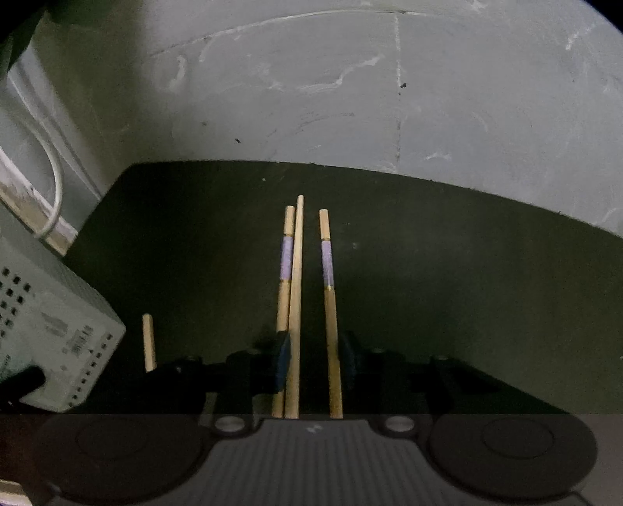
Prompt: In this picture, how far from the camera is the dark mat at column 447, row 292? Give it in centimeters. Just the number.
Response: 17.6

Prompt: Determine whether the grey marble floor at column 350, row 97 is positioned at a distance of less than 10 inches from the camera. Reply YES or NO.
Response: YES

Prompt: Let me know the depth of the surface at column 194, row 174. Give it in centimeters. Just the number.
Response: 28.0

